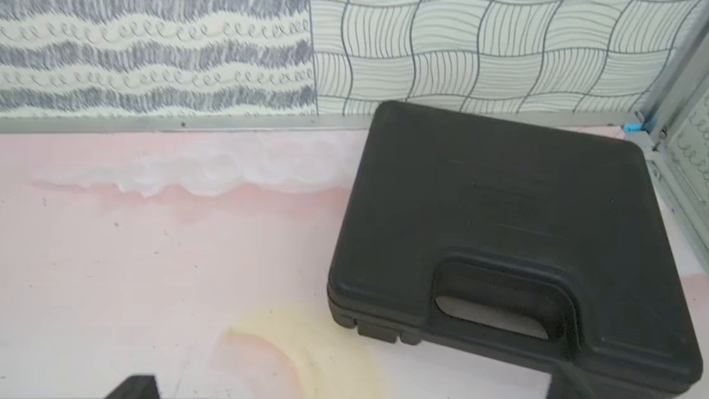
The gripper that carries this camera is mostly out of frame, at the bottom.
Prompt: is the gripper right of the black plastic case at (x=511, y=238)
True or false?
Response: false

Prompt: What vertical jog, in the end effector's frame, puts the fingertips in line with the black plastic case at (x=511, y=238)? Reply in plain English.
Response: Shift 9.9 centimetres down.

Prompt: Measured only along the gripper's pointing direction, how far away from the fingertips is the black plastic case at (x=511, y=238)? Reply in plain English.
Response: 18.5 centimetres more.

